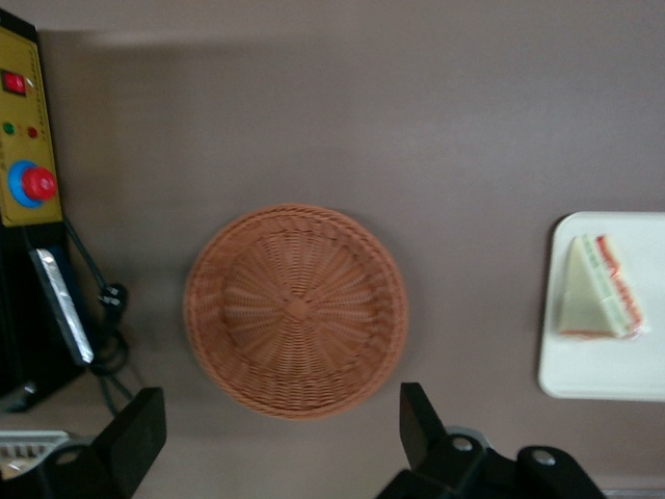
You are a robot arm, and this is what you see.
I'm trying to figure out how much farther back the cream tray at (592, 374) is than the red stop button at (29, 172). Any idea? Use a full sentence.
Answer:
The offset in depth of the cream tray at (592, 374) relative to the red stop button at (29, 172) is 0.078 meters.
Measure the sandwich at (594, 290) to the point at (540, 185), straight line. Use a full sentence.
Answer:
From the sandwich at (594, 290) to the point at (540, 185) it is 0.166 meters.
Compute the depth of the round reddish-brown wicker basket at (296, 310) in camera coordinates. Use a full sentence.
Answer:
Relative to the camera, the round reddish-brown wicker basket at (296, 310) sits at a depth of 0.571 meters.
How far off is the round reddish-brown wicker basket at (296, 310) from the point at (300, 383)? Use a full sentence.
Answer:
Measured point to point, the point at (300, 383) and the round reddish-brown wicker basket at (296, 310) are 0.105 meters apart.
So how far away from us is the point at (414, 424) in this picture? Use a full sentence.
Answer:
Seen from the camera, the point at (414, 424) lies at a depth of 0.124 meters.
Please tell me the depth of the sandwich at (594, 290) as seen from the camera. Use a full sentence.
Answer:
Relative to the camera, the sandwich at (594, 290) sits at a depth of 0.554 meters.
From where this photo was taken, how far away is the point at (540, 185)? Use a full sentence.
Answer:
The range from the camera to the point at (540, 185) is 0.540 meters.
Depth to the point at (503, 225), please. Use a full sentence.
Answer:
From the viewpoint of this photo, the point at (503, 225) is 0.550 meters away.
